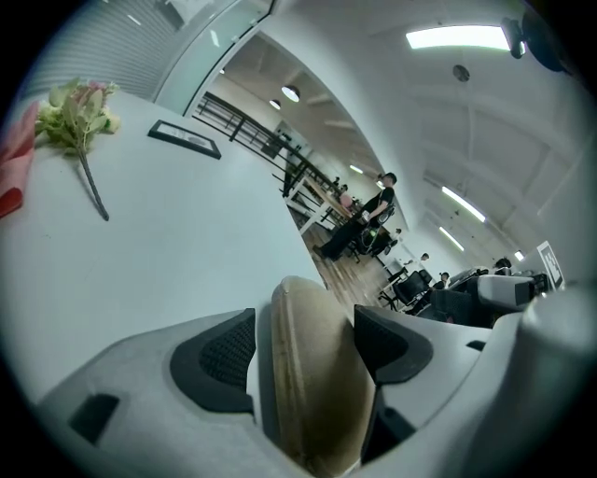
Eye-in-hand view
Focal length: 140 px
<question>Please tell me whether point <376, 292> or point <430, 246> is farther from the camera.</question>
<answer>point <430, 246></answer>
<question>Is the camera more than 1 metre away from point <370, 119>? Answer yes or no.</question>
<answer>Yes</answer>
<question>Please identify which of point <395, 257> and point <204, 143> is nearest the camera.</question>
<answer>point <204, 143></answer>
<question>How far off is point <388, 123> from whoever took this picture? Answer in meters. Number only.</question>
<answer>2.24</answer>
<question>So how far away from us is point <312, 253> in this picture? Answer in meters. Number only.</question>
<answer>2.10</answer>
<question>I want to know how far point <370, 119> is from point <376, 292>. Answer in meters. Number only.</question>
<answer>3.59</answer>
